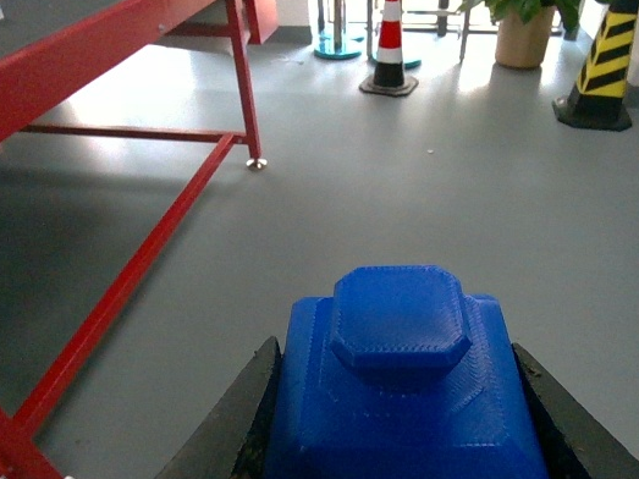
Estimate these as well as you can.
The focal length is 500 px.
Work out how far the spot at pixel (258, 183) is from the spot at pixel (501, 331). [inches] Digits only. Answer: 78.6
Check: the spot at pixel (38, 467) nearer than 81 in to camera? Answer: Yes.
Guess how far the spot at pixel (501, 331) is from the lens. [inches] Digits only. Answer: 3.4
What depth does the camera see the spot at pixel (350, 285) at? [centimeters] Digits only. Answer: 8.2
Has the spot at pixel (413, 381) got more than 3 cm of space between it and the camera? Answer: Yes.
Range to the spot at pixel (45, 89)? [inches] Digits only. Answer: 36.0
